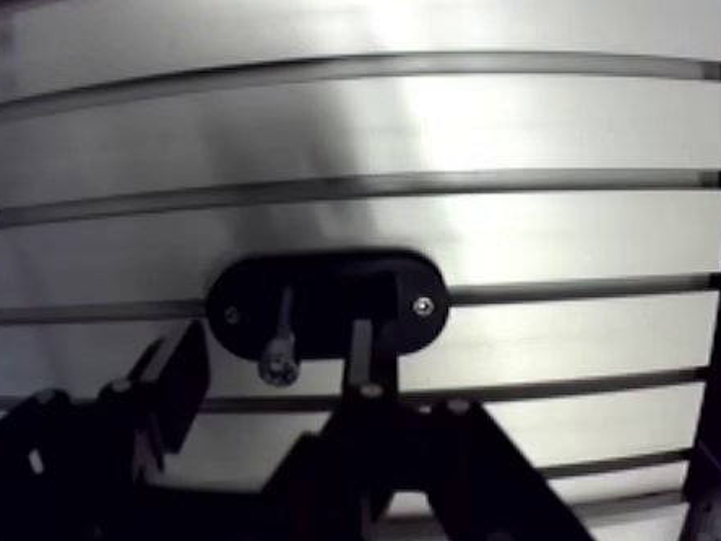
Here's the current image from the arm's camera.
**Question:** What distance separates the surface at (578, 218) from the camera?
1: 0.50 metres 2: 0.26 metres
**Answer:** 2

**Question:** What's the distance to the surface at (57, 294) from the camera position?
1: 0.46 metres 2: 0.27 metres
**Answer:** 2

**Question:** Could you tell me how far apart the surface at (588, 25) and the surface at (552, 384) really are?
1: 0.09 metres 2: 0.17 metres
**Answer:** 2

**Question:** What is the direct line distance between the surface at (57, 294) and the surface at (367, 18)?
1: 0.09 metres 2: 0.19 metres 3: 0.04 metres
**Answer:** 2

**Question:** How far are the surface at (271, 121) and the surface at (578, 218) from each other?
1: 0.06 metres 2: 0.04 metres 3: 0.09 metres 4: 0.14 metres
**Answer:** 4

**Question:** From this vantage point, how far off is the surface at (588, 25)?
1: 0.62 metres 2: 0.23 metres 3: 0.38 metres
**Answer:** 2

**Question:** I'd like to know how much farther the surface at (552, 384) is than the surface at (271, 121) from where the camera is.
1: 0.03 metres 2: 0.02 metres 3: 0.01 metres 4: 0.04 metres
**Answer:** 4

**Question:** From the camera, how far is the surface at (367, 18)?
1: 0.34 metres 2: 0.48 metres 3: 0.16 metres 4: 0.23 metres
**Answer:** 4

